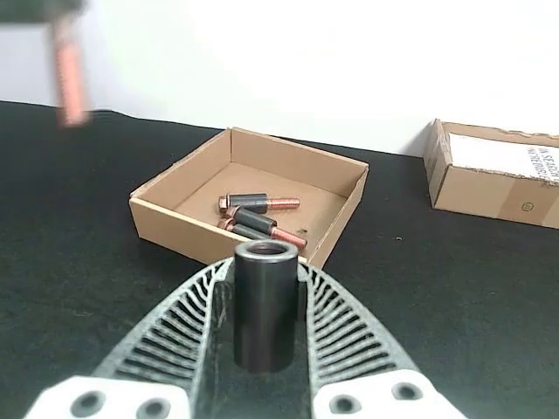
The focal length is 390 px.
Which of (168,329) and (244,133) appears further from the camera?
(244,133)

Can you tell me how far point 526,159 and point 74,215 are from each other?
0.445 meters

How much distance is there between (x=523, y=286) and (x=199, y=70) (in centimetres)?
41.0

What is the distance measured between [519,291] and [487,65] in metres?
0.240

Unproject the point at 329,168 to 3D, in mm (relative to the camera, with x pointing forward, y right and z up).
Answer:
(395, 41, 41)

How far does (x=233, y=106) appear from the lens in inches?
19.61

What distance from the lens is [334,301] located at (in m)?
0.109

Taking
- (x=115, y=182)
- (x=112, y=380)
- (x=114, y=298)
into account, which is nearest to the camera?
(x=112, y=380)

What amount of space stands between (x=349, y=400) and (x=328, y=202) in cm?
32.5

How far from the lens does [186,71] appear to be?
1.577 ft

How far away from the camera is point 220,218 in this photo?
0.363 meters

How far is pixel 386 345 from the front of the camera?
9.1 cm

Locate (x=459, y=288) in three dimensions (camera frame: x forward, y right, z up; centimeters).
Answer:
(32.0, 13.8, -6.4)

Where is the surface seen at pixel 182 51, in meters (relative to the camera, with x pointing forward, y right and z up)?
(0.467, -0.125, 0.188)

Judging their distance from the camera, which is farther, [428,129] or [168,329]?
[428,129]

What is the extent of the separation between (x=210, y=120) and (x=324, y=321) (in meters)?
0.454

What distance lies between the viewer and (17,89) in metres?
0.533

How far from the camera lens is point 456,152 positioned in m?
0.408

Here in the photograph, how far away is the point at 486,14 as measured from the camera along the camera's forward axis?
387 millimetres

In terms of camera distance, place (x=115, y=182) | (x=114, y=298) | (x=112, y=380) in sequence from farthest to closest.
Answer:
(x=115, y=182)
(x=114, y=298)
(x=112, y=380)

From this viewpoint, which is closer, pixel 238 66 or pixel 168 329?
pixel 168 329

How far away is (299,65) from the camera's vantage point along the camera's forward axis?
45.3 cm

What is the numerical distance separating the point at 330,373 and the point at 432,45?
41.3 centimetres
